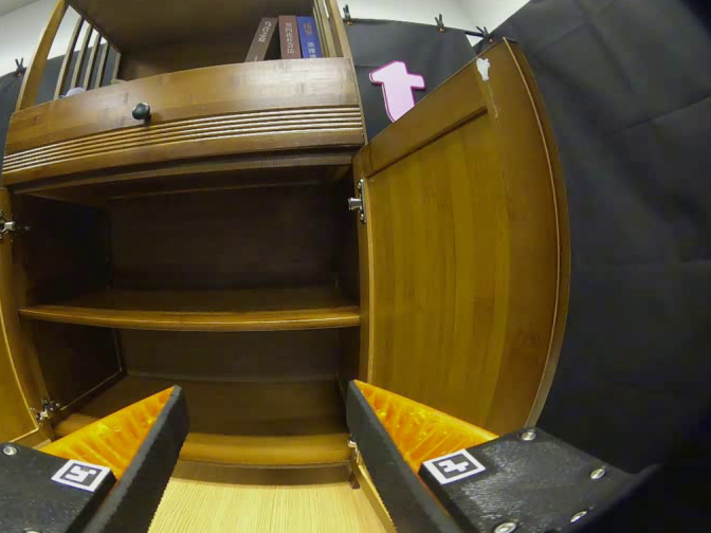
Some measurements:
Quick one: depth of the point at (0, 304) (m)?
roughly 0.284 metres
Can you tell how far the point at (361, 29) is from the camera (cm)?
roughly 92.0 centimetres
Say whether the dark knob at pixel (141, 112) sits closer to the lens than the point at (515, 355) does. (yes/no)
no
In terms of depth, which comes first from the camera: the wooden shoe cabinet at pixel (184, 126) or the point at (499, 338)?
the point at (499, 338)
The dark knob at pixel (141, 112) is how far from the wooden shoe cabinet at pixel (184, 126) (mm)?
roughly 61 millimetres
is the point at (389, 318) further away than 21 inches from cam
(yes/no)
no
